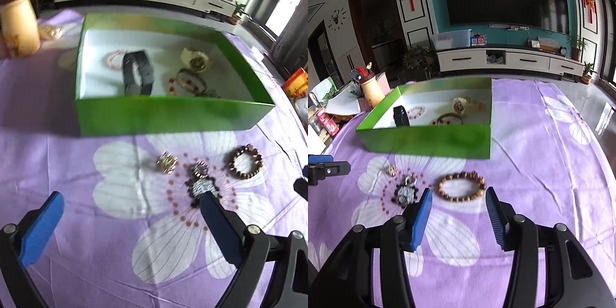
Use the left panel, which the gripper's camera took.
Am I right that the black watch at 139,73 is closer to the camera than the cream watch at 194,58, or not?
Answer:
yes
Of pixel 254,208 and the green box at 166,116, which is a longer way from the camera?
Answer:
Pixel 254,208 is the farther one.
What is the depth value of pixel 140,48?
Answer:
30.2 cm from the camera.
Need depth of pixel 114,161 from the camera.
Answer:
Depth: 20.2 cm.
Depth of pixel 197,125 from the viewer?
Answer:
Roughly 23.1 cm.
Which is closest to the camera between pixel 42,277 and pixel 268,179?
Answer:
Pixel 42,277 is nearer.
How far from the camera would you say pixel 108,156 is?
Answer:
20.2 cm.
